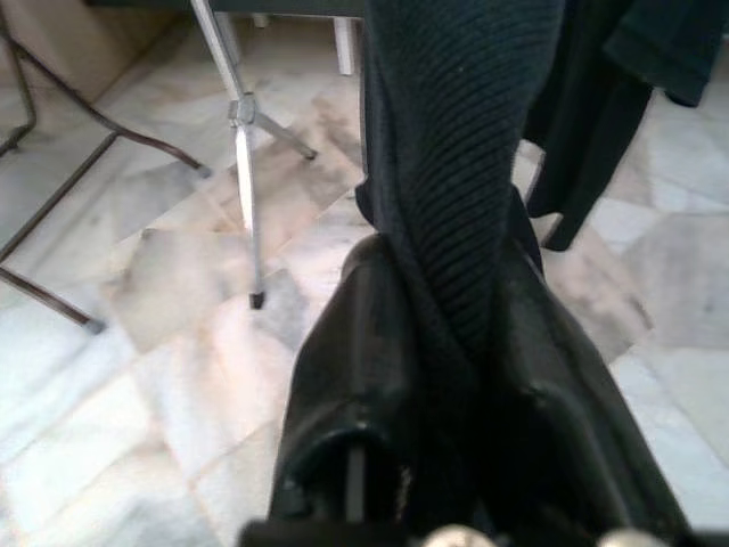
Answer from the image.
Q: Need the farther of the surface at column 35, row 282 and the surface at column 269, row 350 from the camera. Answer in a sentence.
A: The surface at column 35, row 282 lies farther out.
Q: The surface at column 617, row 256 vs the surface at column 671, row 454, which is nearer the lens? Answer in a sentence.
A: Pretty sure it's the surface at column 671, row 454.
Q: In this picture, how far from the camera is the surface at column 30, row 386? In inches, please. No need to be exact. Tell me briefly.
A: 34 inches from the camera.
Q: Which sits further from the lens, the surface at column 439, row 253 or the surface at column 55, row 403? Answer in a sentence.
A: The surface at column 55, row 403 is more distant.
